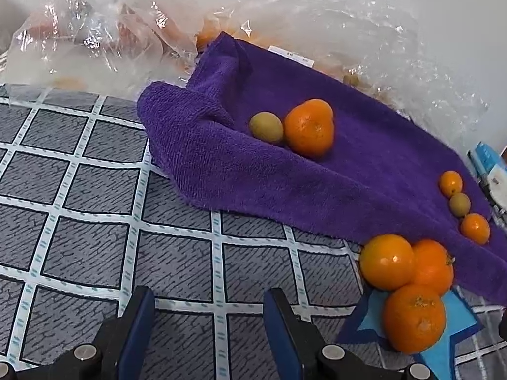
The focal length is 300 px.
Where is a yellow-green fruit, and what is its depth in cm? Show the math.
Location: (264, 126)
Edges: (249, 120), (283, 132)
Span in the image = √((283 - 249)² + (132 - 120)²) = 36 px
Actual span ≈ 2.5 cm
Distance = focal length · actual span / span in the image = 300 · 2.5 / 36 = 20.8 cm
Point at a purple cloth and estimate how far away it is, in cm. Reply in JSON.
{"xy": [223, 163], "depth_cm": 14.9}
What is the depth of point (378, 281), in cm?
15.0
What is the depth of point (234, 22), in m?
0.315
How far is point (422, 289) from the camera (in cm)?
13.4
